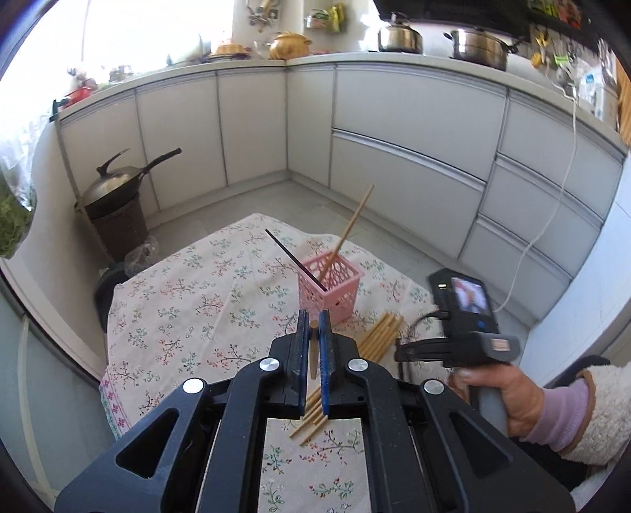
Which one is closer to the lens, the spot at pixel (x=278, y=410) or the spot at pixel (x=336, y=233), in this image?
The spot at pixel (x=278, y=410)

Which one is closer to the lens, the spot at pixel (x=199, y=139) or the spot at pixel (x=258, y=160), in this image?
The spot at pixel (x=199, y=139)

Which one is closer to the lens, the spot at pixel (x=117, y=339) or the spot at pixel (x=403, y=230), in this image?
The spot at pixel (x=117, y=339)

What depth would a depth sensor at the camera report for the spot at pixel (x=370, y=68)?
72.1 cm

